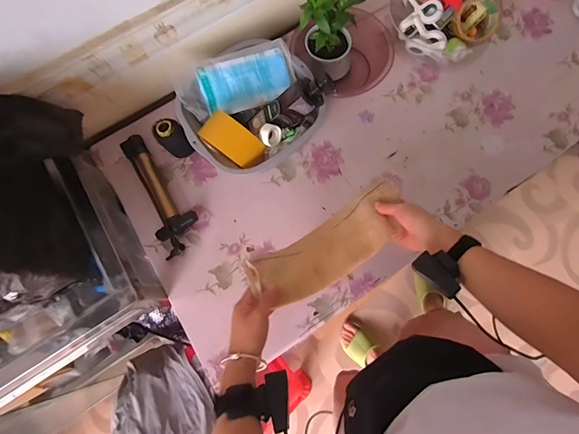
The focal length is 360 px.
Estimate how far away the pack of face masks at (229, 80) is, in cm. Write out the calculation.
Edge pixels: (180, 101), (292, 63)
Physical span ≈ 23.8 cm
Span in the image = √((292 - 180)² + (101 - 63)²) = 118 px
Distance = focal length · physical span / span in the image = 360 · 23.8 / 118 = 72.6 cm
